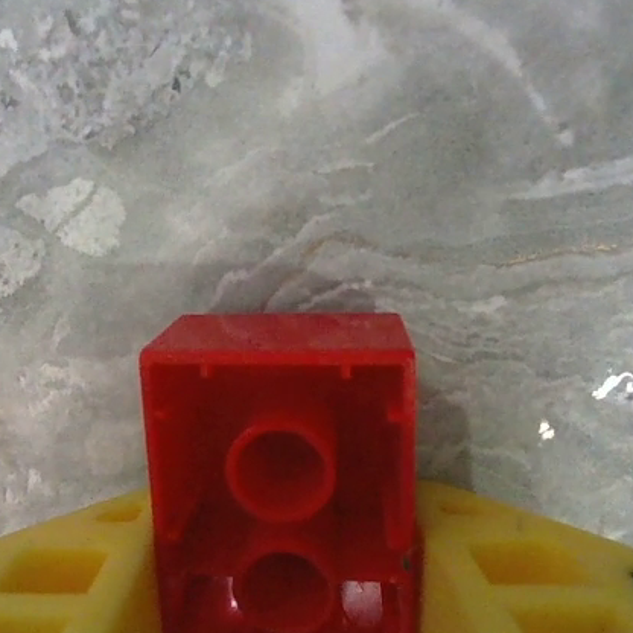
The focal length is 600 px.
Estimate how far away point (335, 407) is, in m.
0.081
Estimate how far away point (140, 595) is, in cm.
6.7
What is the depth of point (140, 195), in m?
0.090
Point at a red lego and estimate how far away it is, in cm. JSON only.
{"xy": [279, 414], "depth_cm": 7.2}
